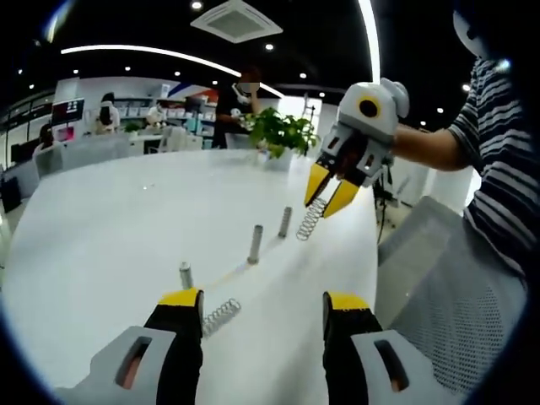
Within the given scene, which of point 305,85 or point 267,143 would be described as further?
point 305,85

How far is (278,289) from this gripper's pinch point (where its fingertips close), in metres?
0.10

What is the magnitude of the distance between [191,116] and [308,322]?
443.7cm

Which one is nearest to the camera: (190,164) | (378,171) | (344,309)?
(344,309)

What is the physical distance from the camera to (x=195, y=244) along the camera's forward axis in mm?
263

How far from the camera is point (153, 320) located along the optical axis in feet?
0.20

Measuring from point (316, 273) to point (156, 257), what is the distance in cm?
23.6

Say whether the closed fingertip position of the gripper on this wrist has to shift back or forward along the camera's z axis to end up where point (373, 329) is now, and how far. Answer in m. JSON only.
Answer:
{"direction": "back", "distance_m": 0.057}

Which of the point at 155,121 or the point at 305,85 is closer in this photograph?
the point at 155,121

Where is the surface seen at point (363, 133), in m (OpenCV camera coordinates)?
(0.125, -0.098, 0.194)

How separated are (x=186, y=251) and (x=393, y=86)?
364 mm

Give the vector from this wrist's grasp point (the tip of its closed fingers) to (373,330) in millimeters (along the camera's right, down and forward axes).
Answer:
(45, -3, -58)

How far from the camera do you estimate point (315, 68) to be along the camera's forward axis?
10.391ft

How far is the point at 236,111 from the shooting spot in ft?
4.41

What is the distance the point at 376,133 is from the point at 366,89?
0.06 metres

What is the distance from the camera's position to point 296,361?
121 millimetres

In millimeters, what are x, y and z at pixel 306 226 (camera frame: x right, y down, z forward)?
(42, 19, 186)

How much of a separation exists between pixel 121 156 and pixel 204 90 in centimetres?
487.6

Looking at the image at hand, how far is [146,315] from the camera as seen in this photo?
0.13 metres

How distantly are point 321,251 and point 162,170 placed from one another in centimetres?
64.7

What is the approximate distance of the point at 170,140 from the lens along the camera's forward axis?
233.6 cm

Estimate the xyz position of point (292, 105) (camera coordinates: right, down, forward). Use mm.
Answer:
(770, -3195, 4796)

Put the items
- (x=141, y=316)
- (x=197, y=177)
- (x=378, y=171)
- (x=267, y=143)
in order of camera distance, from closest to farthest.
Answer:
1. (x=141, y=316)
2. (x=378, y=171)
3. (x=197, y=177)
4. (x=267, y=143)

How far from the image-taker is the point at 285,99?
15.854ft

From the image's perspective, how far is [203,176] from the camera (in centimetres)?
60.8

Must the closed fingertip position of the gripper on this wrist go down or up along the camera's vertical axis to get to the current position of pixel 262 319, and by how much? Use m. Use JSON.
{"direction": "down", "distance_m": 0.059}
